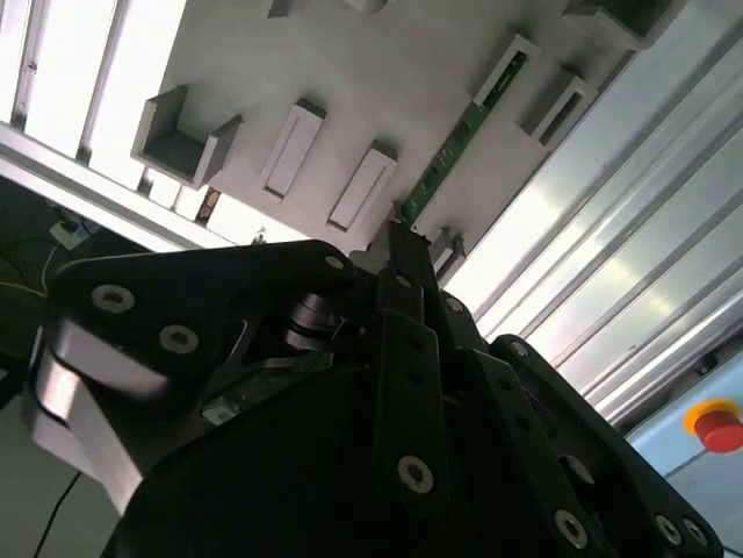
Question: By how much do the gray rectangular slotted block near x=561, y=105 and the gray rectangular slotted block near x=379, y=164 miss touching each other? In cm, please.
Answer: 7 cm.

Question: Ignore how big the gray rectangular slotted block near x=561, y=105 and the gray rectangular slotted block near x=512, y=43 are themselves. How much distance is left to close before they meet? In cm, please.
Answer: 2 cm.

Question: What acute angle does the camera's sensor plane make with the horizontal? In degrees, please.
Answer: 32 degrees.

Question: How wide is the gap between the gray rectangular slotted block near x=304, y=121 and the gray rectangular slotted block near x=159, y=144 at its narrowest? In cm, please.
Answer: 2 cm.

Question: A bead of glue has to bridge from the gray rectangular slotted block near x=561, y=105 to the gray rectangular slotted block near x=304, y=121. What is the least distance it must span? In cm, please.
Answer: 11 cm.

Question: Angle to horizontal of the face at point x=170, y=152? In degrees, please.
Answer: 82 degrees.

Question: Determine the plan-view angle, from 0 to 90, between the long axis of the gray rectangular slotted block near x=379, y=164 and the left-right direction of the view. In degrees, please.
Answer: 61 degrees.

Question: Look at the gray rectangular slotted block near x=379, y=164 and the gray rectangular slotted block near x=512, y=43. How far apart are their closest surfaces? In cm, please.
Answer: 5 cm.

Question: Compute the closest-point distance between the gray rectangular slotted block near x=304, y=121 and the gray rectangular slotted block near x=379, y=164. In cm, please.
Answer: 3 cm.

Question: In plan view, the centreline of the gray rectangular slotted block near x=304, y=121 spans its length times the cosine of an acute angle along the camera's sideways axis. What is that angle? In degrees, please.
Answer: 61 degrees.

